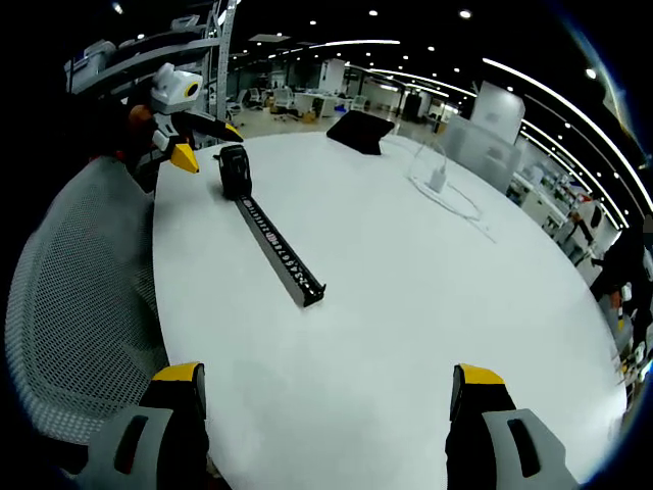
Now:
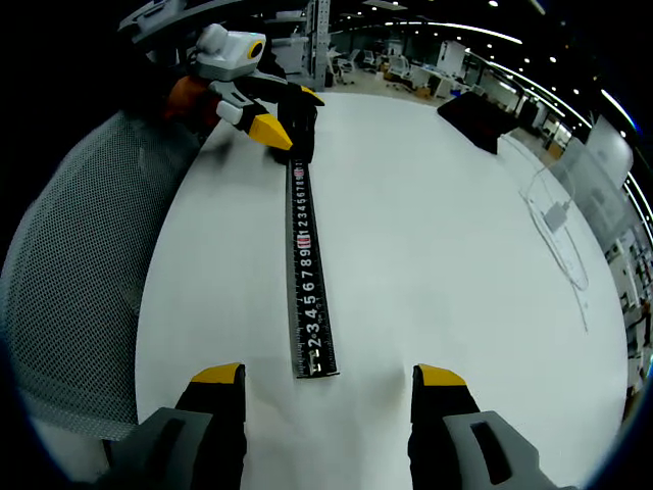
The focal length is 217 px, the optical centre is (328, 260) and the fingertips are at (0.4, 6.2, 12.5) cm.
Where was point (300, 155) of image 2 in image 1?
[243, 193]
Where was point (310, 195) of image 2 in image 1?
[263, 214]
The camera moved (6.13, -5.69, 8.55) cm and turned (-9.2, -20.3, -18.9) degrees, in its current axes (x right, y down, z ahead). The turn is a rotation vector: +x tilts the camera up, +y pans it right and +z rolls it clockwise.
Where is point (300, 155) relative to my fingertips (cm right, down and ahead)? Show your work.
In image 1: (243, 193)
Lens distortion: too large to triangulate
Estimated depth ~ 24.1 cm
Right of the camera ~ -3.4 cm
Down from the camera ~ -12.9 cm
Offset = (right, down, depth) - fingertips = (-3.4, -12.9, 24.1) - (0.4, 6.2, 12.5) = (-3.8, -19.1, 11.6) cm
Would the fingertips close on that exact spot? no
